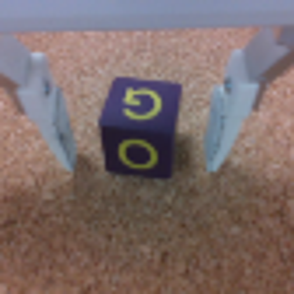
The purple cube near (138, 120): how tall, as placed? 0.035 m.
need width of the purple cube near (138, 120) 0.033 m.
